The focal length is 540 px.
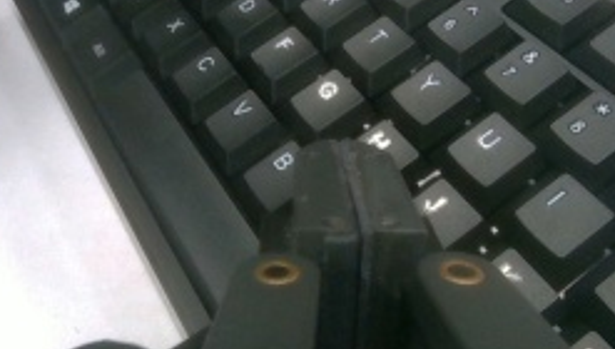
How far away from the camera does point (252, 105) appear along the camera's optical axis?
0.427 ft

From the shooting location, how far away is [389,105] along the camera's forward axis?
12.5 centimetres

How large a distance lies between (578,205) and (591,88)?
29 millimetres

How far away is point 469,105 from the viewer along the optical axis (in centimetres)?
12.0

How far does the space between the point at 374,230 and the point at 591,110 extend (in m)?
0.066

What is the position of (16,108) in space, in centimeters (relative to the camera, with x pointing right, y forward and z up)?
(-9.3, 16.9, 2.1)

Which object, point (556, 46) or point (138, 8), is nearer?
point (556, 46)

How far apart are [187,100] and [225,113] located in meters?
0.012

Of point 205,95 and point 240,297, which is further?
point 205,95

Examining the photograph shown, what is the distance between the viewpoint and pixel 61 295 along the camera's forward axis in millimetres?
137

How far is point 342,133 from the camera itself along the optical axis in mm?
124

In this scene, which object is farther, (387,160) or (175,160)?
(175,160)

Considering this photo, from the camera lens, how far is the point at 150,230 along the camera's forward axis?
4.95 inches

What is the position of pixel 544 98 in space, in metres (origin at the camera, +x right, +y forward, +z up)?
(0.051, 0.117, 0.016)

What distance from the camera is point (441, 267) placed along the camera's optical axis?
0.070 meters

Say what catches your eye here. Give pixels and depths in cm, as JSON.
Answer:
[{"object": "keyboard", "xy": [461, 36], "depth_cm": 12.7}]

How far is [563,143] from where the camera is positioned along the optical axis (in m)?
0.111

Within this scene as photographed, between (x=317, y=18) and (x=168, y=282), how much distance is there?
7.5cm
